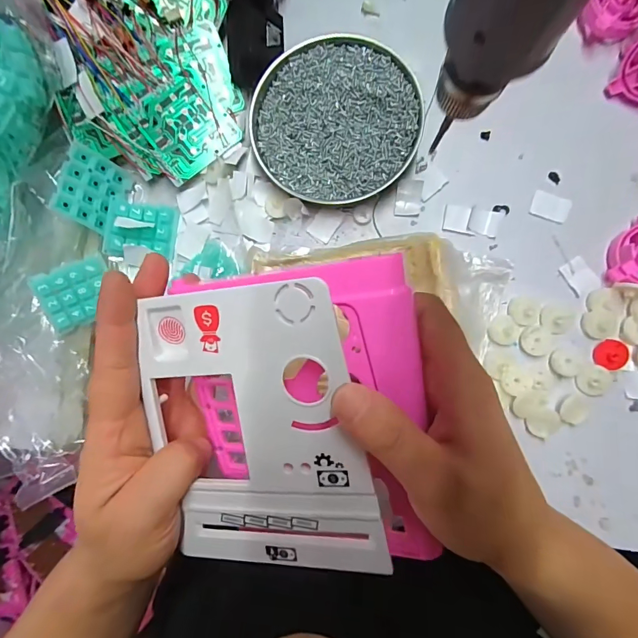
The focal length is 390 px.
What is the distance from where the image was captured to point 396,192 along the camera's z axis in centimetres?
32.6

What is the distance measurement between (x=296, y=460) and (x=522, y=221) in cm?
26.4

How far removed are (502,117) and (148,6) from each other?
0.979 ft

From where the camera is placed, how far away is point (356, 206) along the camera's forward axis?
327 millimetres

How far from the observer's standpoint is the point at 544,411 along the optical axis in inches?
11.71

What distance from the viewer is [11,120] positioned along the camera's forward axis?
0.912 ft

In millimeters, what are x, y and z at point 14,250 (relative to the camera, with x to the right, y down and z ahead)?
(-228, -51, 294)

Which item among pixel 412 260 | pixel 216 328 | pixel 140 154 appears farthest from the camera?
pixel 140 154

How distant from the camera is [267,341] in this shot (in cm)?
17.5

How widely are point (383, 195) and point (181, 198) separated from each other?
173mm

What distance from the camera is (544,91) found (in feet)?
1.04

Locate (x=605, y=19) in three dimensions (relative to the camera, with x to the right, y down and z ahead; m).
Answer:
(0.225, -0.235, 0.308)

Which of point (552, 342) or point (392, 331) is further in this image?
point (552, 342)

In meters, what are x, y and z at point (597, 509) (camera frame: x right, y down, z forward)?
(0.212, 0.144, 0.298)

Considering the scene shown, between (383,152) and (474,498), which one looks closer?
(474,498)

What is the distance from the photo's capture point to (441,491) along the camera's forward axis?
15.5 cm

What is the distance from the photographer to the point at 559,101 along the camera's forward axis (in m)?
0.32

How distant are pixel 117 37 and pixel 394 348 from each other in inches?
13.24

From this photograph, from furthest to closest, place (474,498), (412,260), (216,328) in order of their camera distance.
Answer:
(412,260), (216,328), (474,498)

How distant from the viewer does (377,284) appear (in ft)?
0.57

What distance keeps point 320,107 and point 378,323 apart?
232 mm

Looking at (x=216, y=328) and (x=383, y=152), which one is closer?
(x=216, y=328)

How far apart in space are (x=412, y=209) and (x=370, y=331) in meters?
0.18
